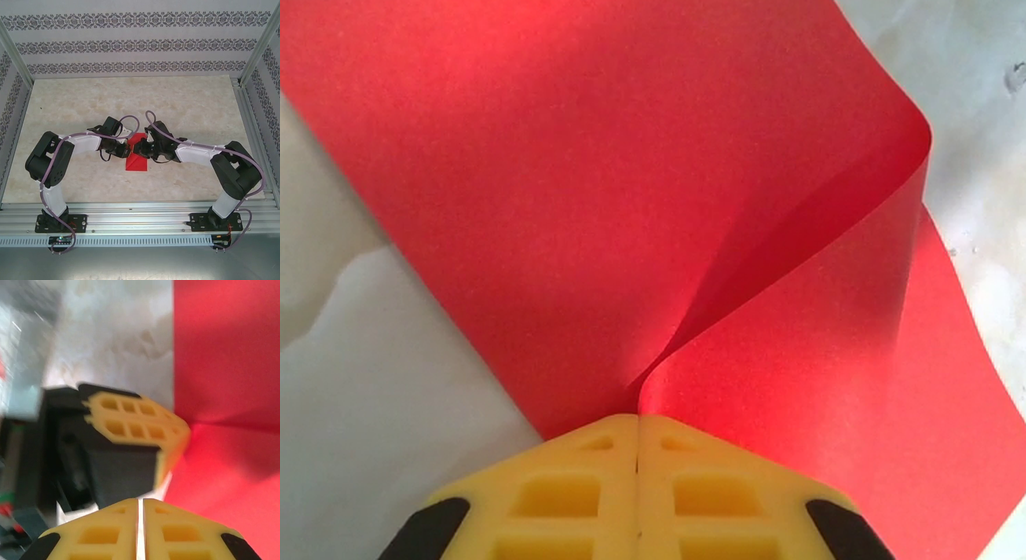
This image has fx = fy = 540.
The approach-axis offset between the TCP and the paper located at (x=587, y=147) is 2cm.
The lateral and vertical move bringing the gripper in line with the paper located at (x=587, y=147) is 1cm left and 5cm up.
